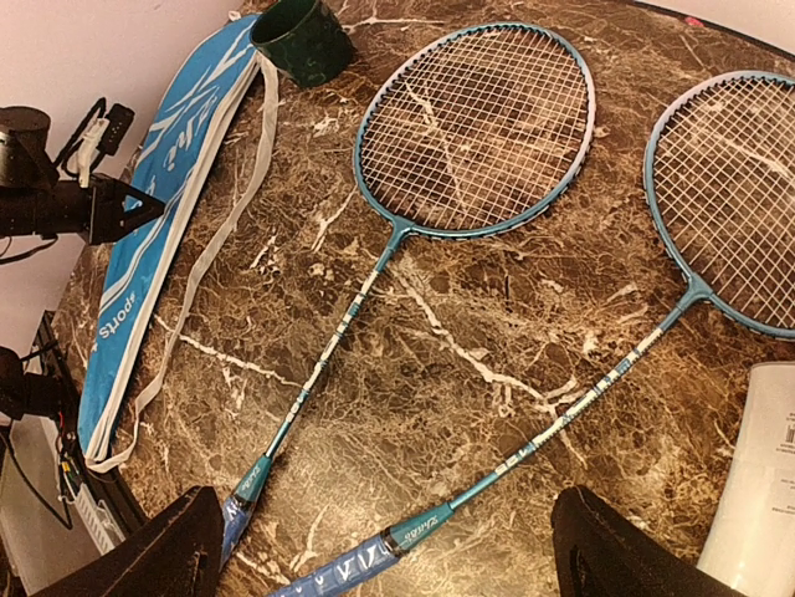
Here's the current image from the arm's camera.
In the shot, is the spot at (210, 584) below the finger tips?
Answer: Yes
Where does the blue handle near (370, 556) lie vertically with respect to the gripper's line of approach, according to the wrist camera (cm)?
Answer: Down: 17.3 centimetres
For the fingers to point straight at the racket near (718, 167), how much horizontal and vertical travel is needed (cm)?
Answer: Right: 23.8 centimetres / up: 7.3 centimetres
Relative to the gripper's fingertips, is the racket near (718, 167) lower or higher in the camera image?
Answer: Higher
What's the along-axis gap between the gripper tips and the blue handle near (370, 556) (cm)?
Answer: 8.8 centimetres
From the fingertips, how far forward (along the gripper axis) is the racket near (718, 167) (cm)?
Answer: 18.8 centimetres
